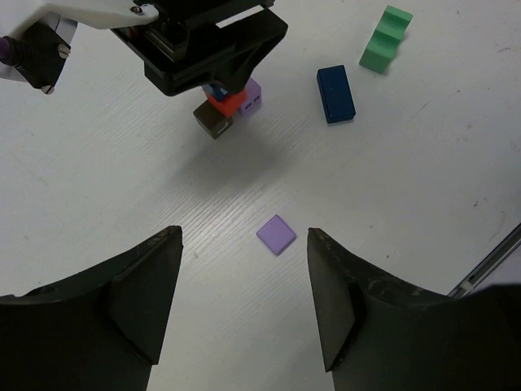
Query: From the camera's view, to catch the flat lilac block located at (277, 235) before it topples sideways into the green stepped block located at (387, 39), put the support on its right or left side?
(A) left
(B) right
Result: (B)
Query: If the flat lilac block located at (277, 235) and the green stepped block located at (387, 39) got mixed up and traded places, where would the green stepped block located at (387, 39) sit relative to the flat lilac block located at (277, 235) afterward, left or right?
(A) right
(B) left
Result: (B)
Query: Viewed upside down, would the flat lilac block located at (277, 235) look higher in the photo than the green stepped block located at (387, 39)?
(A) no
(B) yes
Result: (B)
